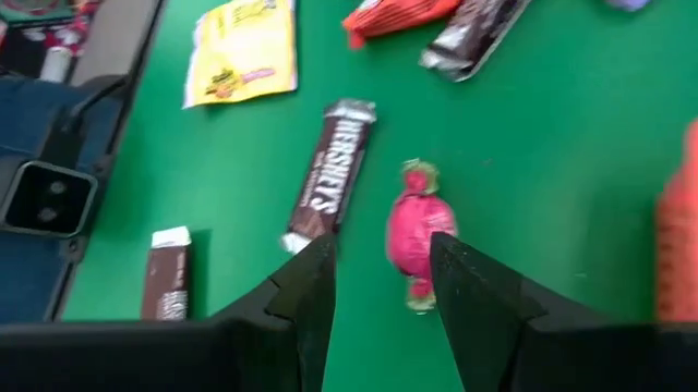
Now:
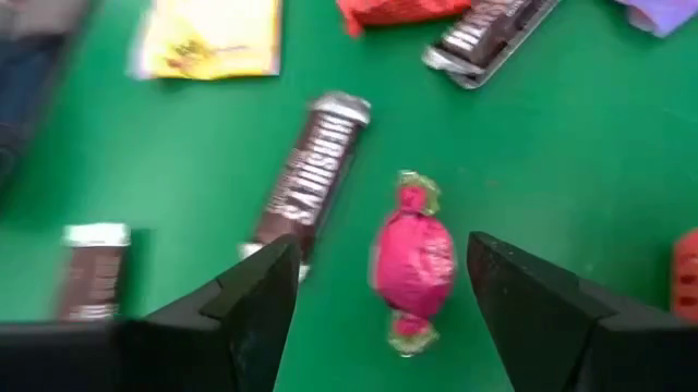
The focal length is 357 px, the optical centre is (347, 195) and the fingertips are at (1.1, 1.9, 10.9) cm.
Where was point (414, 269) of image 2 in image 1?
[419, 241]
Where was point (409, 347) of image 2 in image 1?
[422, 306]
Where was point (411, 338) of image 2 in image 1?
[423, 298]
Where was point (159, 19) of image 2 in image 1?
[199, 55]
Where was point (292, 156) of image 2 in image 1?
[314, 157]
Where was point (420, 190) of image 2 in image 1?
[421, 174]
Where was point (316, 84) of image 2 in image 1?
[329, 93]
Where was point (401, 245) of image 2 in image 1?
[408, 222]
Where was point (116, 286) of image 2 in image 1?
[183, 277]
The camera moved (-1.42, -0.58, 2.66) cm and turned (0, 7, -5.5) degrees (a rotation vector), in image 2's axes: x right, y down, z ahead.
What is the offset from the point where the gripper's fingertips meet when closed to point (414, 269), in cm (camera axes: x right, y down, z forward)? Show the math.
Same point in image 1: (419, 241)
Lens distortion: small
Without the rotation = (419, 241) rotated by (0, -7, 5.5) degrees = (370, 245)
Disparity in x = 370 − 414 = -44 px
Pixels from centre = 370 − 347 = 23 px
Depth = (focal length × move right − pixels from centre × move ahead) / disparity = (357 × (-1.42) − 23 × 2.66) / (-44) = (-506.94 − 61.18) / (-44) = -568.12 / (-44) = 12.9 cm
Right of the camera = (x − centre x) × depth / focal length = (414 − 347) × 12.9 / 357 = 2.4 cm
Down from the camera = (y − centre y) × depth / focal length = (269 − 195) × 12.9 / 357 = 2.7 cm
Offset = (right, down, depth) − fingertips = (2.4, 2.7, 12.9) − (1.1, 1.9, 10.9) = (1.3, 0.8, 2.0) cm
Is that point where the fingertips would close? no
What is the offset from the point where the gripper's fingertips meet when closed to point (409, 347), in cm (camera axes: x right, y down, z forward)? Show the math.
Same point in image 1: (422, 306)
Lens distortion: small
Without the rotation = (422, 306) rotated by (0, -7, 5.5) degrees = (367, 309)
Disparity in x = 367 − 409 = -42 px
Pixels from centre = 367 − 347 = 20 px
Depth = (focal length × move right − pixels from centre × move ahead) / disparity = (357 × (-1.42) − 20 × 2.66) / (-42) = (-506.94 − 53.2) / (-42) = -560.14 / (-42) = 13.3 cm
Right of the camera = (x − centre x) × depth / focal length = (409 − 347) × 13.3 / 357 = 2.3 cm
Down from the camera = (y − centre y) × depth / focal length = (347 − 195) × 13.3 / 357 = 5.7 cm
Offset = (right, down, depth) − fingertips = (2.3, 5.7, 13.3) − (1.1, 1.9, 10.9) = (1.2, 3.8, 2.4) cm
Is that point where the fingertips would close? no
